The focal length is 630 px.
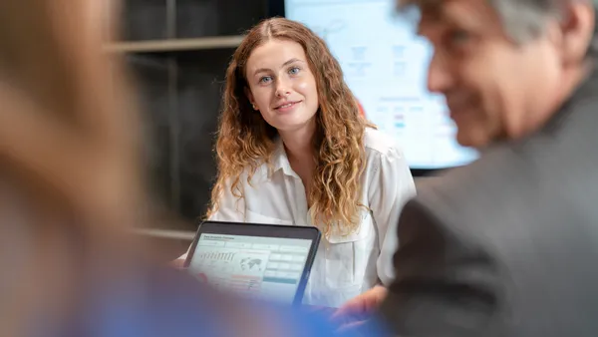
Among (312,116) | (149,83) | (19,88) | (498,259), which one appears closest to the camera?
(19,88)

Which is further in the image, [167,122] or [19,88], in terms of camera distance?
[167,122]

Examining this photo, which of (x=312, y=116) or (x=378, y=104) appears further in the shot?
(x=378, y=104)

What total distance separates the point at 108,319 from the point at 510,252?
0.29 meters

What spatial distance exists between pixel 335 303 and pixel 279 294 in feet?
1.18

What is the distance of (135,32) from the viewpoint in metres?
2.75

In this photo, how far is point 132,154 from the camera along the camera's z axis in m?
0.33

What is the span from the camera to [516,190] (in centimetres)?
48

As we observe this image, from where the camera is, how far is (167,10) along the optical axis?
2.70 m

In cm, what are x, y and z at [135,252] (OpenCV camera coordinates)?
(-8, 4, 32)

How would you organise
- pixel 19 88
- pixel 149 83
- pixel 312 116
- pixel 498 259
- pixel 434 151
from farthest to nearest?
pixel 149 83
pixel 434 151
pixel 312 116
pixel 498 259
pixel 19 88

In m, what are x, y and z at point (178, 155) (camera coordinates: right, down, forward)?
(-0.53, -0.06, 2.81)

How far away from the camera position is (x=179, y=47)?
246cm

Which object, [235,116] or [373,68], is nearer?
[235,116]

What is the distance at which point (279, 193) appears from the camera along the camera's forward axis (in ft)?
5.25

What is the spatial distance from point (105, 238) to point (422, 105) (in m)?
1.92

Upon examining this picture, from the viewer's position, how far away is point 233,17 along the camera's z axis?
2576mm

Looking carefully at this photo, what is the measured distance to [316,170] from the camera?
1584 mm

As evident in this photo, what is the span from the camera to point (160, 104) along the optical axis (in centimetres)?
280

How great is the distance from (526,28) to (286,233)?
702 mm

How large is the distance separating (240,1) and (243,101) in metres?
0.97

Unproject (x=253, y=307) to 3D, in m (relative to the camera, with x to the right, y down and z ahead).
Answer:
(-0.02, 0.08, 0.34)

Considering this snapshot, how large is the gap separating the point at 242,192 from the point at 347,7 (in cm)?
91
